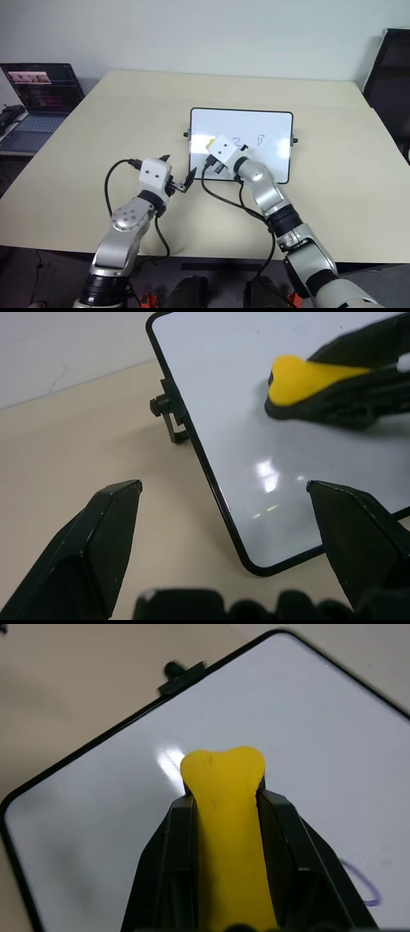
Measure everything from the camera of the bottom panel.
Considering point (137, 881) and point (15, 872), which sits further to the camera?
point (15, 872)

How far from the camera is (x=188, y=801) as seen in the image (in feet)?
0.307

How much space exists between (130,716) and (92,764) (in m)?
0.034

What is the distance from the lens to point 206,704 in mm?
144

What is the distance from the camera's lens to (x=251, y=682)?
148 mm

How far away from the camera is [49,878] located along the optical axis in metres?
0.113

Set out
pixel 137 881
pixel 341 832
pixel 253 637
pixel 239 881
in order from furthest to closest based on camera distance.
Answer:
pixel 253 637 > pixel 341 832 > pixel 239 881 > pixel 137 881

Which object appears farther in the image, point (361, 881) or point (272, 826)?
point (361, 881)

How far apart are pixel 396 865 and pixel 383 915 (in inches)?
0.85

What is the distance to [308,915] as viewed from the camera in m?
0.064

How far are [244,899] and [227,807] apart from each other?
0.032m

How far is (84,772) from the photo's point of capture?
0.429 ft

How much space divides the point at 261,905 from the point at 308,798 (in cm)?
6.0

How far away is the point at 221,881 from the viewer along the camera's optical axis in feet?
0.284

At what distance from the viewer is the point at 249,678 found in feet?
0.488

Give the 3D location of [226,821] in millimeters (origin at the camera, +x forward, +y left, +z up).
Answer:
(93, -9, -16)

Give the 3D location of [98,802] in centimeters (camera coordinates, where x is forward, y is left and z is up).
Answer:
(12.5, 5.2, -1.2)

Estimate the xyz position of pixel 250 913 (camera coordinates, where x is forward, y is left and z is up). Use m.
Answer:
(0.082, -0.016, -0.044)

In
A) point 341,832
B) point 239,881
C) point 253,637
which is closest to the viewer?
point 239,881

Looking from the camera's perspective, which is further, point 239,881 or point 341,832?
point 341,832

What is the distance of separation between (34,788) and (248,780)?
109 mm

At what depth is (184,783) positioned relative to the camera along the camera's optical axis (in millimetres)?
103
